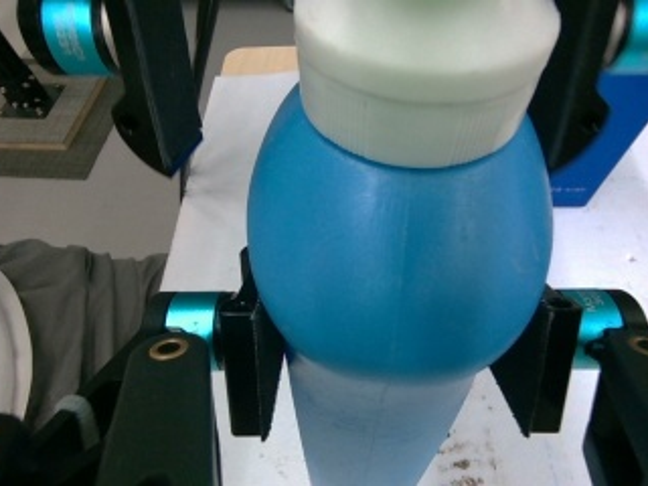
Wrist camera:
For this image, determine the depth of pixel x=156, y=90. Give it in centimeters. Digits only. 8.3
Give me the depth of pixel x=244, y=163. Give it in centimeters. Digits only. 46.3
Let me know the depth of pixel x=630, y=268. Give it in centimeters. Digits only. 37.1
